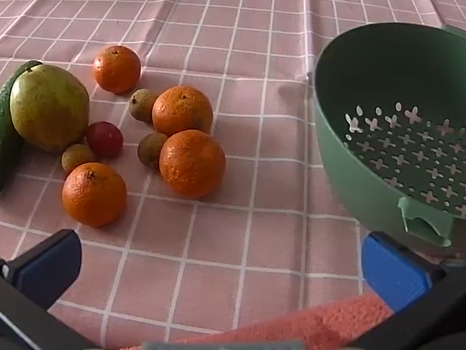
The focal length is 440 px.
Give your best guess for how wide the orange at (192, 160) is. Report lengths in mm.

46 mm

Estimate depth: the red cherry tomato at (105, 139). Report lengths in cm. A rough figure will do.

Looks like 32 cm.

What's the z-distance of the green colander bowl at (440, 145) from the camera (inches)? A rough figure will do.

Somewhere near 14 in.

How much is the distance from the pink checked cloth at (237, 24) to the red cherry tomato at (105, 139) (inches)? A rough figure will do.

It's about 9 in.

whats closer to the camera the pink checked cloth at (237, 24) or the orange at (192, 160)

Pretty sure it's the orange.

